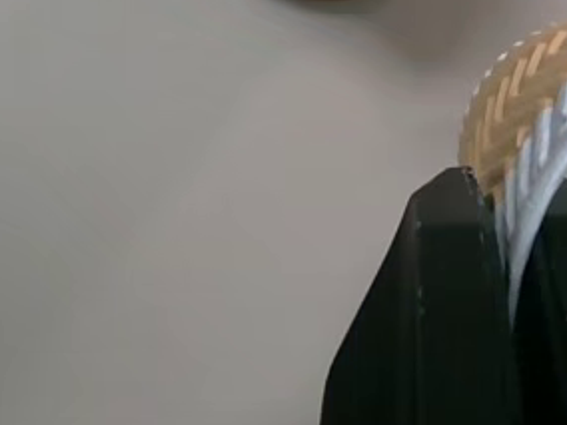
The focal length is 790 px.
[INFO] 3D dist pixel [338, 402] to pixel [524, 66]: 4.9 cm
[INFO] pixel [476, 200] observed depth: 7.5 cm
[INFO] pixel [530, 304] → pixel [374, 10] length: 23.7 cm
